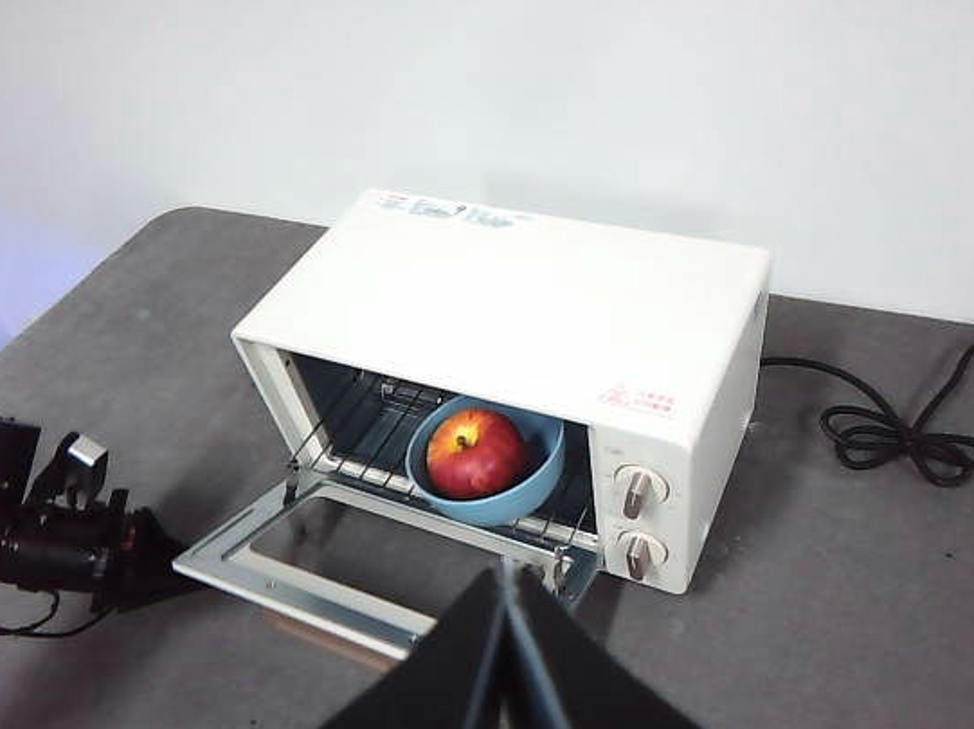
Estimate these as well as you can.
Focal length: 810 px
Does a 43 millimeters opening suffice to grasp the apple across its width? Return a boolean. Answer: false
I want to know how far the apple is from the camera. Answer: 580 millimeters
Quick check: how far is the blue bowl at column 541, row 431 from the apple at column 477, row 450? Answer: 56 millimeters
